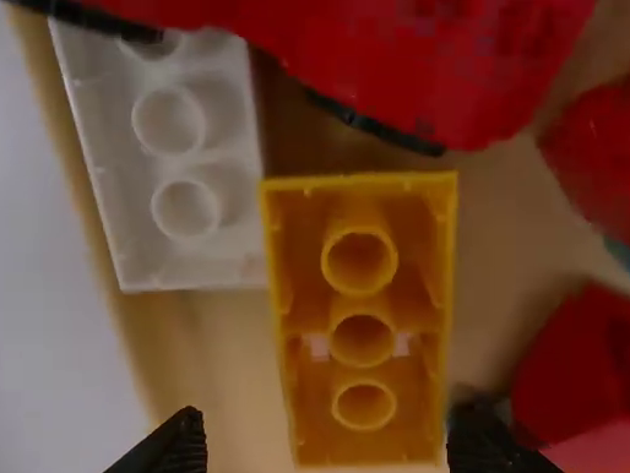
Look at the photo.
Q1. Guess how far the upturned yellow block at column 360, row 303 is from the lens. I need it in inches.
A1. 3.5in

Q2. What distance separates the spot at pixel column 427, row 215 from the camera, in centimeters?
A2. 8.5cm

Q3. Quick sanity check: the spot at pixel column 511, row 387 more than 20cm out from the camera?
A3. No

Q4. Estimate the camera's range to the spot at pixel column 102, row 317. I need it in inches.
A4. 4.7in

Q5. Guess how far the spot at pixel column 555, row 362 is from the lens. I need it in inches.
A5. 4.2in

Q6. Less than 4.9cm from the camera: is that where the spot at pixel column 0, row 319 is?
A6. No

